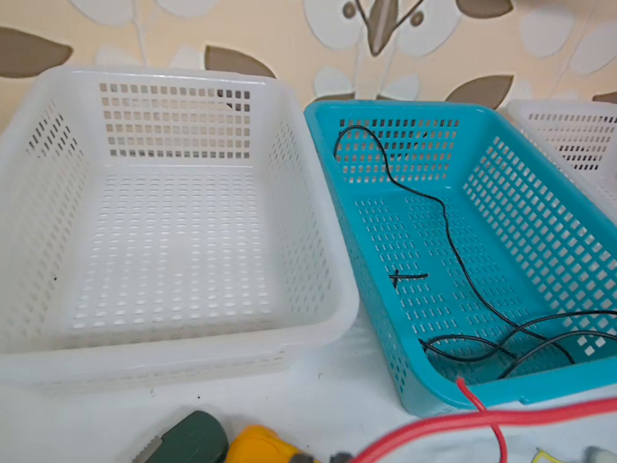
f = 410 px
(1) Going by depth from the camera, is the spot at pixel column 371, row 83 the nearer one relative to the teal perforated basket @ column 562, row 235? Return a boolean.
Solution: false
